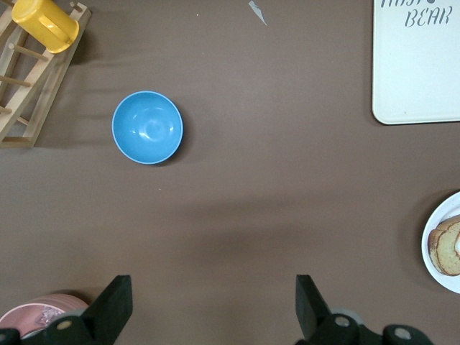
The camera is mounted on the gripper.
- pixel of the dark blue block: Not in this picture.
- Euclidean distance to the blue bowl from fingertips: 44.9 centimetres.
